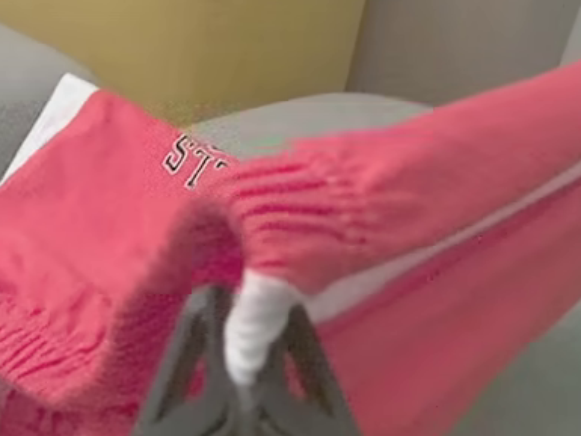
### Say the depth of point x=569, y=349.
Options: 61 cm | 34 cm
34 cm

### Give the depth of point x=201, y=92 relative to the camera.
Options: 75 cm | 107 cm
75 cm

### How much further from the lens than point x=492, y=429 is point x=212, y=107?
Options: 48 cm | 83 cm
48 cm

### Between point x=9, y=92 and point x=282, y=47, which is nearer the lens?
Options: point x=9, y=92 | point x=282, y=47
point x=9, y=92

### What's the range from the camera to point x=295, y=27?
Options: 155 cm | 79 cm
79 cm

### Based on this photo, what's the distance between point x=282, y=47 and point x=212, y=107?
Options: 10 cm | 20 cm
10 cm

